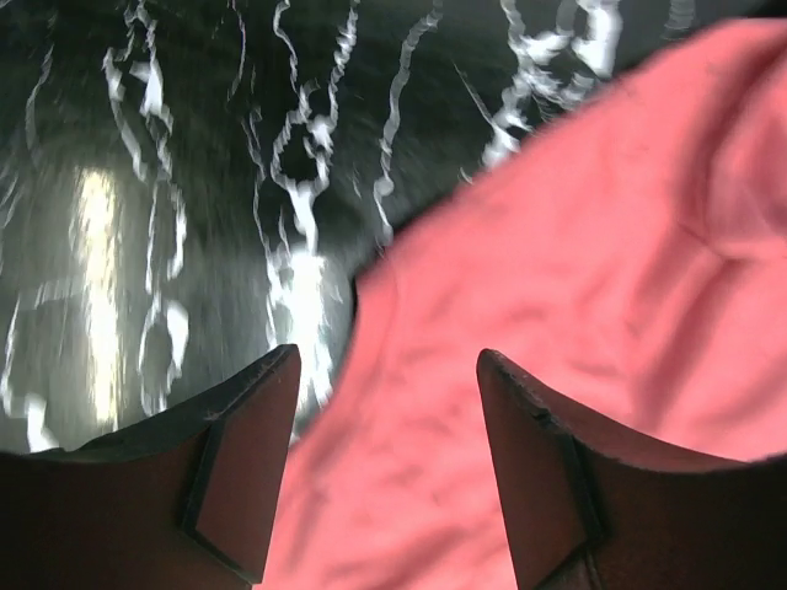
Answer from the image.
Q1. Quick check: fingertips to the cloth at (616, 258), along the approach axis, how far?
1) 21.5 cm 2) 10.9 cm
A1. 2

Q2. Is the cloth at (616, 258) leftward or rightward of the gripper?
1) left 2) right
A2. 2

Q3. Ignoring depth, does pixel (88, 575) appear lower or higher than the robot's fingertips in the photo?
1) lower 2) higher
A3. 1

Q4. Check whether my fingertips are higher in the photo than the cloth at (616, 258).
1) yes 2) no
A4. 2

